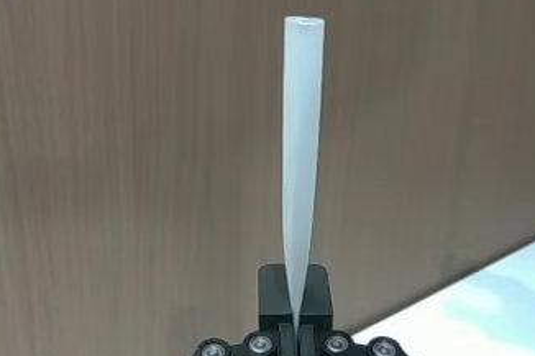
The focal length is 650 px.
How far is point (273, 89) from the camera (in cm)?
41.6
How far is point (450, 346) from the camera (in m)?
0.537
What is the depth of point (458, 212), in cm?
60.5
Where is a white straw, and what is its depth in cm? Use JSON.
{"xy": [302, 158], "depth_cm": 15.3}
